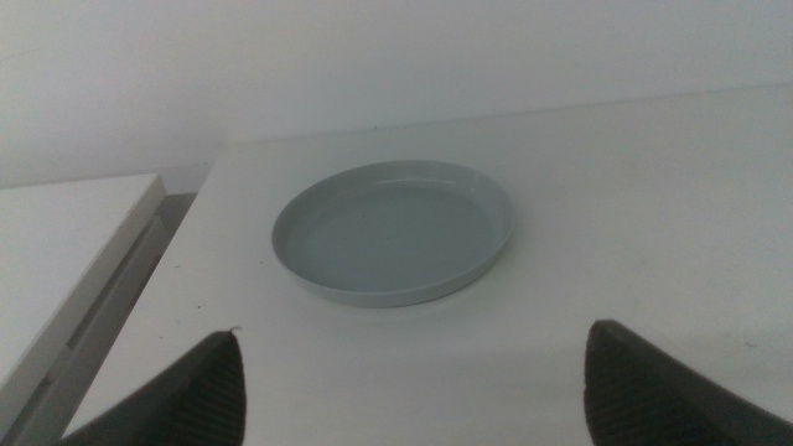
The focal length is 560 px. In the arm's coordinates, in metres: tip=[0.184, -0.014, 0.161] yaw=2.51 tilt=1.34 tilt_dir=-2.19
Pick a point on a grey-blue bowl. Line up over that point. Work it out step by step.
Grey-blue bowl: at (394, 232)
Where the gripper would land: below the picture
Error right in the picture ≈ -0.013 m
Error up in the picture ≈ 0.278 m
Picture right, in the arm's axes = (cos(yaw), sin(yaw)) = (cos(2.51), sin(2.51)) = (-0.807, 0.590)
Picture up, in the arm's axes = (-sin(yaw), cos(yaw)) = (-0.590, -0.807)
Move = error right × picture right + error up × picture up = -0.013 × (-0.807, 0.590) + 0.278 × (-0.590, -0.807) = (-0.154, -0.232) m
New position = tip + move = (0.184, -0.014) + (-0.154, -0.232) = (0.030, -0.246) m
Length of the move = √((-0.154)² + (-0.232)²) = 0.278 m
Lined up before moving (within 0.02 m)? 0.278 ≥ 0.02, so no
